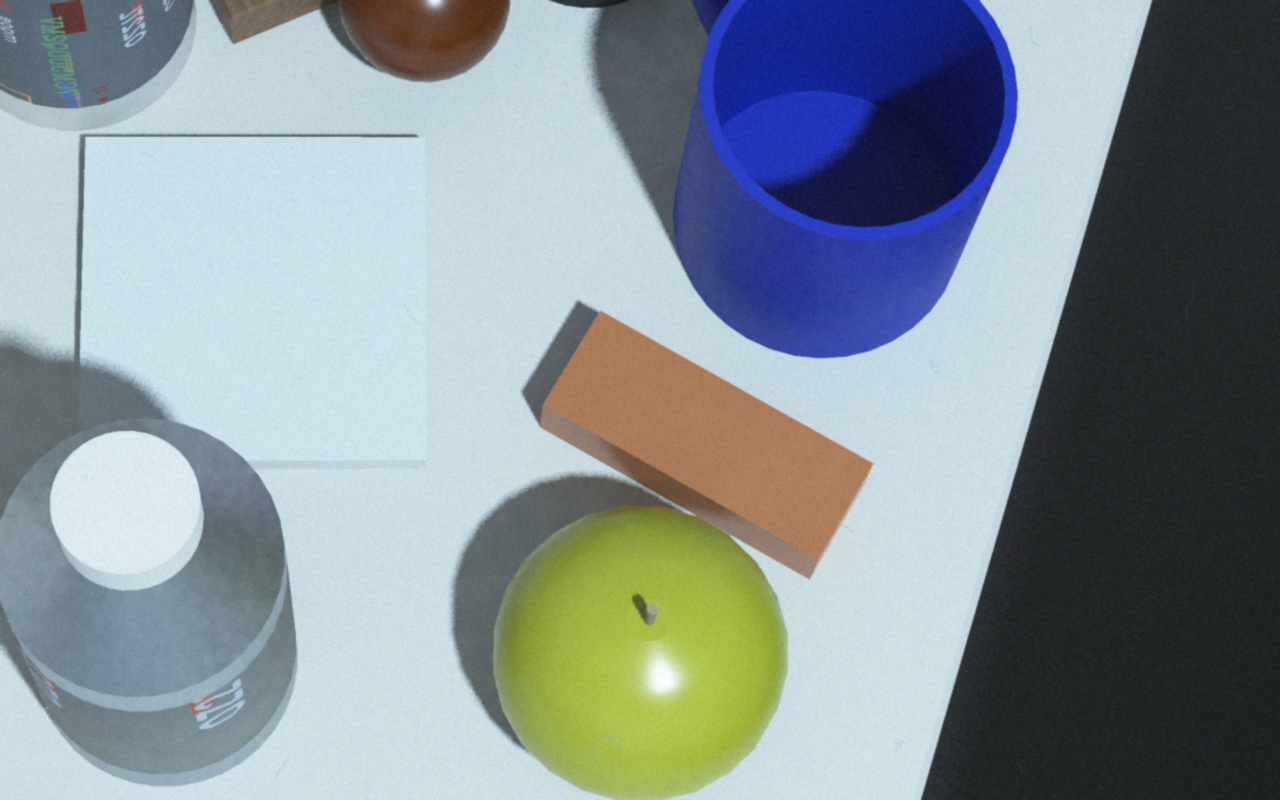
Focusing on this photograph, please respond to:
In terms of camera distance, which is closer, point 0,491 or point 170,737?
point 170,737

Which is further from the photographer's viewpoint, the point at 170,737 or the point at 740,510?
the point at 740,510

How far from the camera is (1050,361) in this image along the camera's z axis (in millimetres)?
1744

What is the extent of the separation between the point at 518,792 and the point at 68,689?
0.130 metres

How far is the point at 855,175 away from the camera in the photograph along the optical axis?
889 mm

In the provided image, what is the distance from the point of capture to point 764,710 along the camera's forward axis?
80.5 cm

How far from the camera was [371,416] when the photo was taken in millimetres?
858

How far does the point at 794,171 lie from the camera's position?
888mm

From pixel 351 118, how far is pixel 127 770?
0.177 metres

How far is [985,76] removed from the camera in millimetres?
827

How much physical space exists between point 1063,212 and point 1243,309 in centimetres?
88.6

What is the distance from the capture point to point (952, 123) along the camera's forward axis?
86.6 cm

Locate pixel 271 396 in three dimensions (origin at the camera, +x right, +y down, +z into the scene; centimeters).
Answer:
(-8.9, -0.1, 85.8)

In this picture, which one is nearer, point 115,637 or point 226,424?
point 115,637

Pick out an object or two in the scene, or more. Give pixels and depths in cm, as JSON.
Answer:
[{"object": "tile", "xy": [259, 294], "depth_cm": 86.6}]

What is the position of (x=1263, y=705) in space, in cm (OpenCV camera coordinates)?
(29.9, 14.7, 169.8)

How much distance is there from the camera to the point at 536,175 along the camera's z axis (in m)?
0.888

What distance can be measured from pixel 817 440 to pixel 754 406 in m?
0.017
